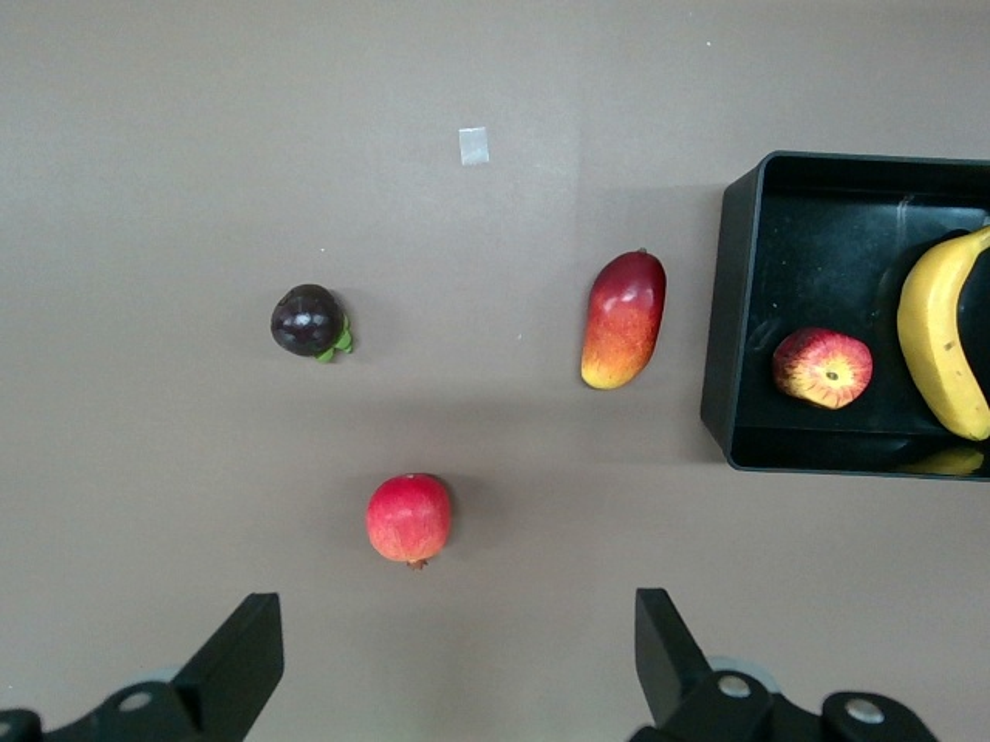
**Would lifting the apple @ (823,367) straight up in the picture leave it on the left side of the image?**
No.

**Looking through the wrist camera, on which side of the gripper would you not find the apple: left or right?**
Left.

